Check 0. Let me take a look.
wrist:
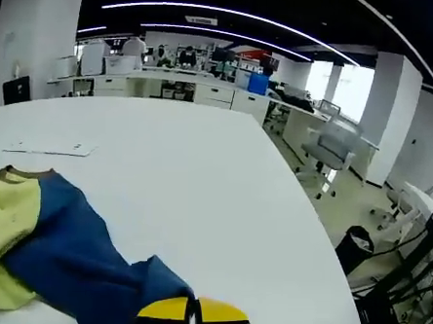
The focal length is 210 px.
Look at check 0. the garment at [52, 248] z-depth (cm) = 14.5
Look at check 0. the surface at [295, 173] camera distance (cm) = 219.3
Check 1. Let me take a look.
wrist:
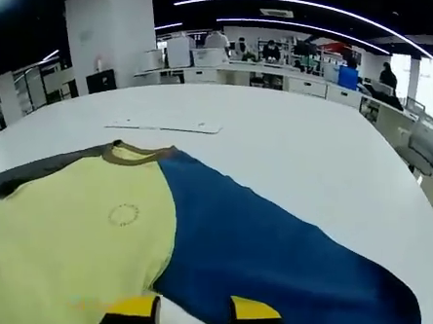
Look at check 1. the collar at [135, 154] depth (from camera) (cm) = 30.6
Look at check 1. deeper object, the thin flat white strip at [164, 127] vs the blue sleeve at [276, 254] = thin flat white strip
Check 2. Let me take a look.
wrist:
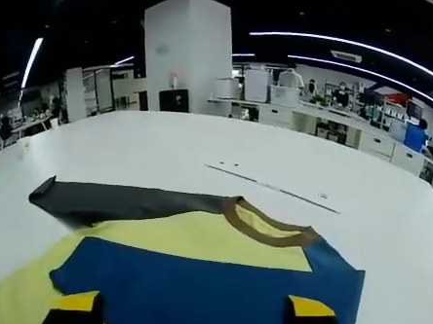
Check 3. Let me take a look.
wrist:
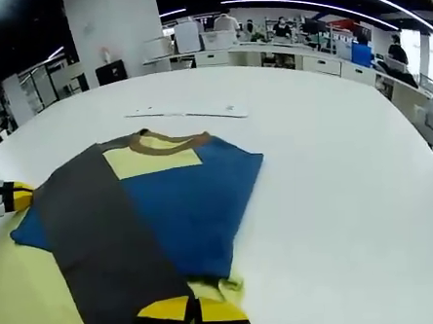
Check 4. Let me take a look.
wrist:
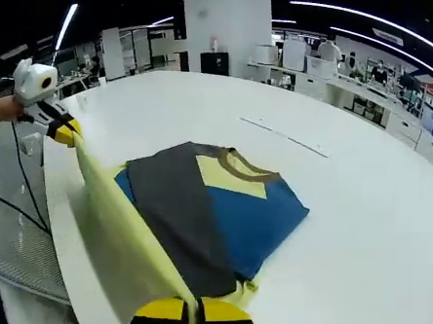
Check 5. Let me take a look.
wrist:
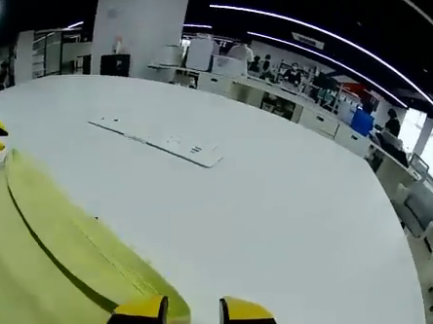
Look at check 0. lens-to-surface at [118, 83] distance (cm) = 195.2
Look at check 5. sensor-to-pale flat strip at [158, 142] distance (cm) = 34.2
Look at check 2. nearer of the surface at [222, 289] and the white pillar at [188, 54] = surface at [222, 289]
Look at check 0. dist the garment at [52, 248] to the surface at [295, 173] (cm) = 229.8
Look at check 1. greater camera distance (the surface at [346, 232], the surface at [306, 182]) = surface at [306, 182]
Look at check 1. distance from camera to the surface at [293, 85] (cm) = 193.1
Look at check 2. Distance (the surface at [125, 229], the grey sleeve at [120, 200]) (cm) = 7.5
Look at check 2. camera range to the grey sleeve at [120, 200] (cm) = 30.0
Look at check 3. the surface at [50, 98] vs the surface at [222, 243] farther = surface at [50, 98]
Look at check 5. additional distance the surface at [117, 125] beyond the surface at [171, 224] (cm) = 18.6
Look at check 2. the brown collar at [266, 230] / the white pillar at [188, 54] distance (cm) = 280.1
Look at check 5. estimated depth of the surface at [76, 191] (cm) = 19.5
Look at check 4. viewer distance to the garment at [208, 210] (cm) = 29.8
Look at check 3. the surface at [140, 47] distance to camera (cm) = 247.3
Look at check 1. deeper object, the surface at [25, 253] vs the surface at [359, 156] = surface at [359, 156]
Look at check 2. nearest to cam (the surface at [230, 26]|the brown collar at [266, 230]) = brown collar at [266, 230]
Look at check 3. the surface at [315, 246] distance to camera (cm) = 14.6
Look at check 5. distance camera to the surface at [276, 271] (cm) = 16.8
